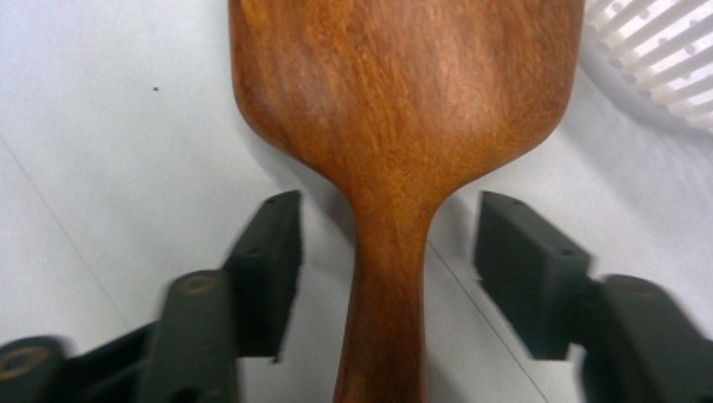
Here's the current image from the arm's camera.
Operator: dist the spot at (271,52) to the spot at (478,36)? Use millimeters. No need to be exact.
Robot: About 38 mm.
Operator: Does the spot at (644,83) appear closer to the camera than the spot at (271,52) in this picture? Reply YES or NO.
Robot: NO.
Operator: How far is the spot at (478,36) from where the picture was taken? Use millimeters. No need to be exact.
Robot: About 67 mm.
